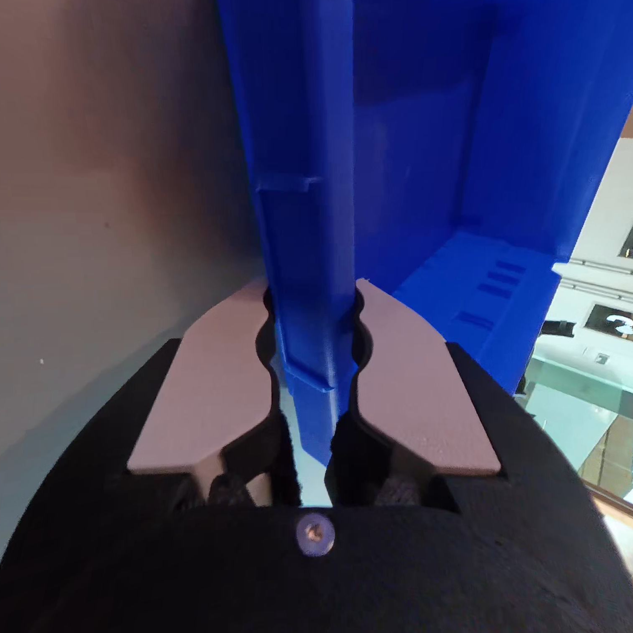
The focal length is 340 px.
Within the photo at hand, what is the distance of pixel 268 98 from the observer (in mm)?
78

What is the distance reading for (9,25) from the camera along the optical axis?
65 millimetres

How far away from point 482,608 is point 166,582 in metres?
0.042

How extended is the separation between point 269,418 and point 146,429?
0.083 ft

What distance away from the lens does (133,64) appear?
8.4 cm

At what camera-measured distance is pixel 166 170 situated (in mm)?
100

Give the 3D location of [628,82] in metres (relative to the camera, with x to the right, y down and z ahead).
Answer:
(0.211, -0.160, 0.223)

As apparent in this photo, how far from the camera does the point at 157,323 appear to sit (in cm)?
11.6

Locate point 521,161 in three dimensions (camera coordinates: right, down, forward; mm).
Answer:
(173, -132, 281)

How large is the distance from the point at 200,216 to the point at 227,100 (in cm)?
3.8

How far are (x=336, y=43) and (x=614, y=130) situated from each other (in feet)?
0.920

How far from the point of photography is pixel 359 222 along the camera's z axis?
0.629ft

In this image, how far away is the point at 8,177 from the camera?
0.073 metres

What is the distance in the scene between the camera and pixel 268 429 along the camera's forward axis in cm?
7.4

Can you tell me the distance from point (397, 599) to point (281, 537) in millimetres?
17

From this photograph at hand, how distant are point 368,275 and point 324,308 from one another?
122mm

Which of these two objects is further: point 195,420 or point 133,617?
point 195,420

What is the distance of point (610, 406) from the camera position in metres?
4.489

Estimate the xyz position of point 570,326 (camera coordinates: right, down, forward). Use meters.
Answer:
(2.173, 0.078, 2.909)
